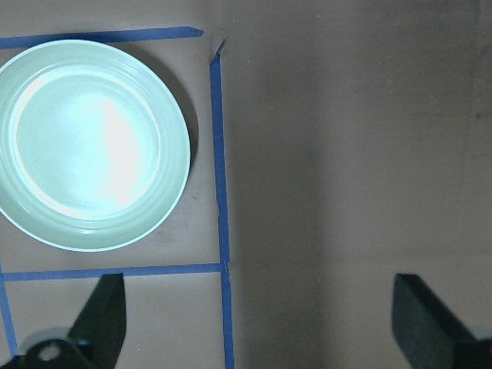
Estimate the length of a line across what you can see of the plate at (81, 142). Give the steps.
Physical size: about 19.8 cm
Edges: (80, 41), (80, 250)
Size in the image = 250 - 41 = 209 px
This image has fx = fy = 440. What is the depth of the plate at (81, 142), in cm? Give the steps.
Distance = focal length * physical size / size in the image = 440 * 19.8 / 209 = 41.7 cm
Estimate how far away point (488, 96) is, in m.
0.41
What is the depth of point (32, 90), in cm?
40.0
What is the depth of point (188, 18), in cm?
39.1
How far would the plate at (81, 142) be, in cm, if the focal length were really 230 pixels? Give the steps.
Distance = focal length * physical size / size in the image = 230 * 19.8 / 209 = 21.8 cm
